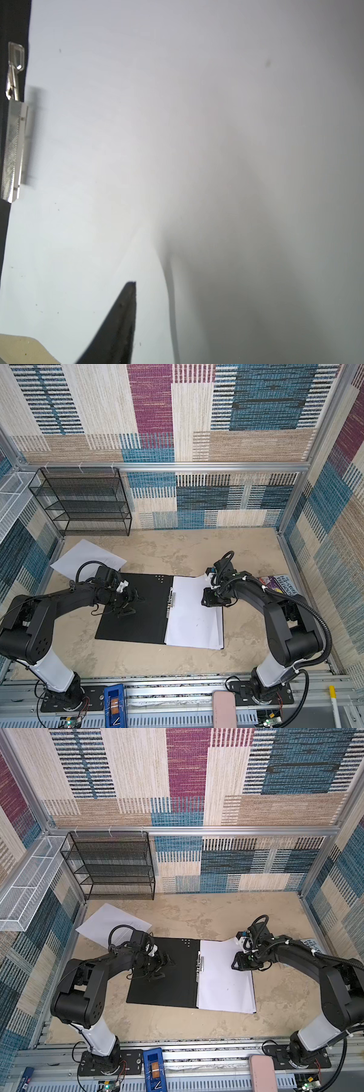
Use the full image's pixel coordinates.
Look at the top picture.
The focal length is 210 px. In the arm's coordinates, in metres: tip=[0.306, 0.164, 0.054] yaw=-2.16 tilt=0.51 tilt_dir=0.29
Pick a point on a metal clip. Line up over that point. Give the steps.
Metal clip: pixel (13, 151)
Going straight down, the gripper lands at: (186, 258)
Offset right in the image ≈ -0.128 m
Offset up in the image ≈ 0.061 m
Image right, in the arm's axes = (cos(yaw), sin(yaw)) = (cos(-2.16), sin(-2.16)) = (-0.556, -0.831)
Image up, in the arm's axes = (-sin(yaw), cos(yaw)) = (0.831, -0.556)
Move = offset right · image right + offset up · image up = -0.128 · (-0.556, -0.831) + 0.061 · (0.831, -0.556) = (0.122, 0.072) m
Goal = tip + move = (0.306, 0.164) + (0.122, 0.072) = (0.428, 0.236) m
Distance to move = √(0.122² + 0.072²) = 0.142 m
Lined up before moving (within 0.02 m)? 0.142 ≥ 0.02, so no
